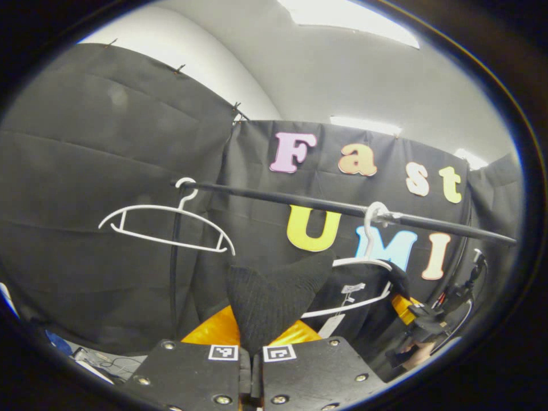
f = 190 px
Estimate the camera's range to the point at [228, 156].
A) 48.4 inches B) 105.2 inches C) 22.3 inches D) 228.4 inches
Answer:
A)
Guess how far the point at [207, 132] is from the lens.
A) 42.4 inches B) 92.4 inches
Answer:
A)
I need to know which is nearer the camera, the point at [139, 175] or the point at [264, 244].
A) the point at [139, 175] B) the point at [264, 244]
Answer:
A)
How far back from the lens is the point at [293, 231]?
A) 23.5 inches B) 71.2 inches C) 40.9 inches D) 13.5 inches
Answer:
C)
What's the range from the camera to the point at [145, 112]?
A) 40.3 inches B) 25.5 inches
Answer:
B)
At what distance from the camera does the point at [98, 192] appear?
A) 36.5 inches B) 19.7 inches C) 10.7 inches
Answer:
B)
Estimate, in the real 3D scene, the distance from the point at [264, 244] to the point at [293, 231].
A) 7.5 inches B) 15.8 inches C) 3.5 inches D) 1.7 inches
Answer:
A)
